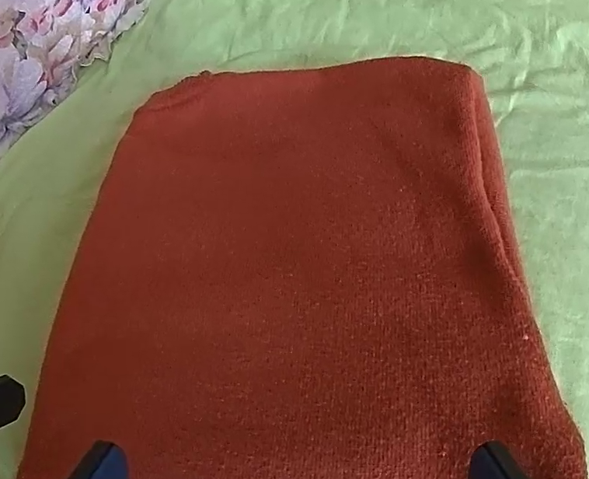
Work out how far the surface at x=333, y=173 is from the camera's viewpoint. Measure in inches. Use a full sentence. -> The camera is separated from the surface at x=333, y=173 by 8.8in.
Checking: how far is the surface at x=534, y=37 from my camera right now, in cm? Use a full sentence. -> In this image, the depth of the surface at x=534, y=37 is roughly 29.1cm.
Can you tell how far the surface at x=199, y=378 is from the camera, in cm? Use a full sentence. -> The camera sees the surface at x=199, y=378 at a depth of 17.6cm.
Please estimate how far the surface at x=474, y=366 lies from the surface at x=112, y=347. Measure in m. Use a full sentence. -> In the real scene, the surface at x=474, y=366 and the surface at x=112, y=347 are separated by 0.150m, point to point.
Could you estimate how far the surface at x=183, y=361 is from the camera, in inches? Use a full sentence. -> The depth of the surface at x=183, y=361 is 7.2in.
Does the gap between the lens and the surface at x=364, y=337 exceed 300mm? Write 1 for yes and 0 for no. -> 0
